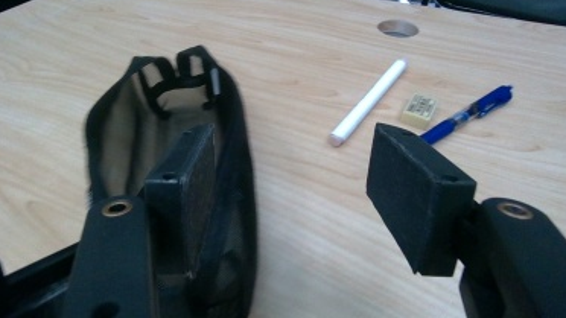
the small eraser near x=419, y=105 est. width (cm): 2
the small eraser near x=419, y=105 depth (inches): 11
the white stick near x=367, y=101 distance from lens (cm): 30
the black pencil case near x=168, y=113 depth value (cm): 31
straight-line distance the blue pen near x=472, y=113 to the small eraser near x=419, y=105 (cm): 4
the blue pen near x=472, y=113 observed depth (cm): 28
